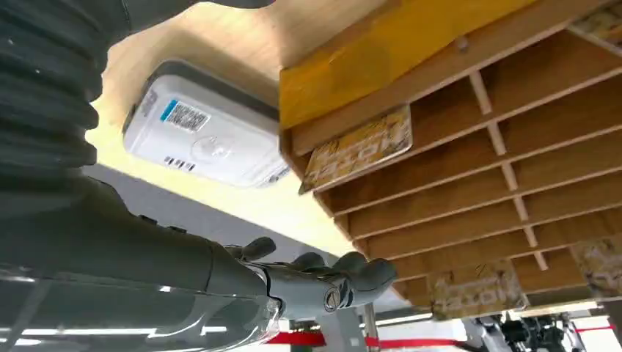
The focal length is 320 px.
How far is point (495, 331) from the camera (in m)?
1.585
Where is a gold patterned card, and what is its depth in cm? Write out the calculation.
Position in the image: (474, 291)
Edge pixels: (431, 299), (518, 282)
Apparent size = √((518 - 431)² + (299 - 282)²) = 89 px
Real size ≈ 5.4 cm
Distance = focal length × real size / apparent size = 320 × 5.4 / 89 = 19.4 cm
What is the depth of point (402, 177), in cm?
19.0
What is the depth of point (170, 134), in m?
0.224
